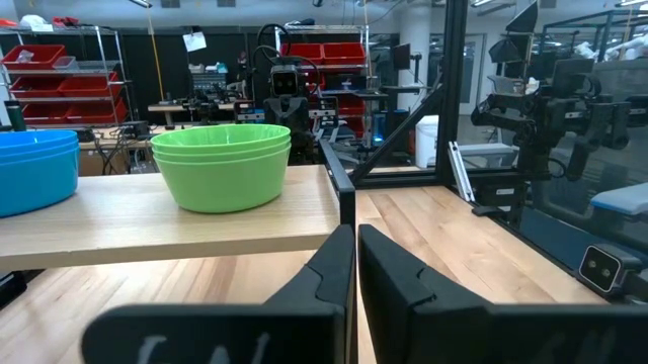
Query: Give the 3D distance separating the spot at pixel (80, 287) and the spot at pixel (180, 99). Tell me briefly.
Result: Around 437 centimeters.
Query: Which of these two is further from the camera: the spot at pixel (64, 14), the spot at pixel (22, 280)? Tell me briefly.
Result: I'd go with the spot at pixel (64, 14).
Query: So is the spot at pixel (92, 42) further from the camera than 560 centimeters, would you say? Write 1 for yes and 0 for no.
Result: 0
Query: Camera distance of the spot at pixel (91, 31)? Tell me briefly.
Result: Roughly 406 centimeters from the viewpoint.
